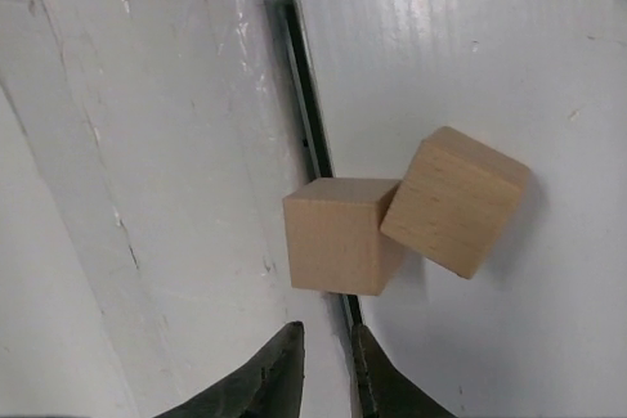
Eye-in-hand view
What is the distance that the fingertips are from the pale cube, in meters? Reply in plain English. Distance from the claw tips to the pale cube is estimated at 0.030 m.
